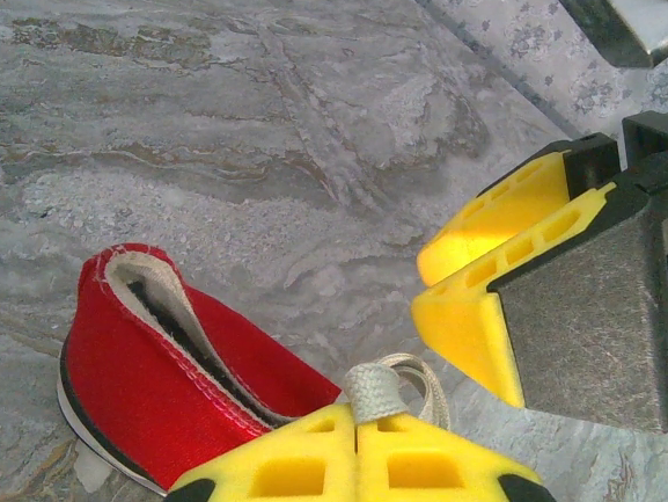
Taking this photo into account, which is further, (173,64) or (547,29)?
(547,29)

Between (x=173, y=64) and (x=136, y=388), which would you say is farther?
(x=173, y=64)

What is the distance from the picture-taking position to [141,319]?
4.90 inches

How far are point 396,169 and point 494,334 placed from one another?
0.248 metres

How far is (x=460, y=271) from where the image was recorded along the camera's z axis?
0.130m

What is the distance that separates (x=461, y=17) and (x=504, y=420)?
58.7 cm

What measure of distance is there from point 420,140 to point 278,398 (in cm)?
28.6

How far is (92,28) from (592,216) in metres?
0.307

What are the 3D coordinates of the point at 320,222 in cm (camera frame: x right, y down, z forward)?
(-0.8, -1.7, 27.6)

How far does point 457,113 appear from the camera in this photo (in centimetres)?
45.0

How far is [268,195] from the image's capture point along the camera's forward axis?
0.269m

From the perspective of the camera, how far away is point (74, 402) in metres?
0.140

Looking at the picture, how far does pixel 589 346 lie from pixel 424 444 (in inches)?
2.20

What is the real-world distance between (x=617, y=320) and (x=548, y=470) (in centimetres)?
18.5

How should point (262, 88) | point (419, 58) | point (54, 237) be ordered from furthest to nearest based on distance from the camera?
1. point (419, 58)
2. point (262, 88)
3. point (54, 237)

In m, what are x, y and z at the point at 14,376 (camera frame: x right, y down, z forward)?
(-0.114, 0.045, 0.162)

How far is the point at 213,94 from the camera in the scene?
0.985 feet

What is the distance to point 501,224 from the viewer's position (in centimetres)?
16.0

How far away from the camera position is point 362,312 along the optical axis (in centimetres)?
24.9

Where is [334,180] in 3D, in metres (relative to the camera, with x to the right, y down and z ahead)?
(0.000, -0.047, 0.304)

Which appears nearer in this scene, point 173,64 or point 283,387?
point 283,387

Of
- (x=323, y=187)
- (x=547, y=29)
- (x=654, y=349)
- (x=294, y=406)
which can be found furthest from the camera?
(x=547, y=29)

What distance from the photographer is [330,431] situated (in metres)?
0.078
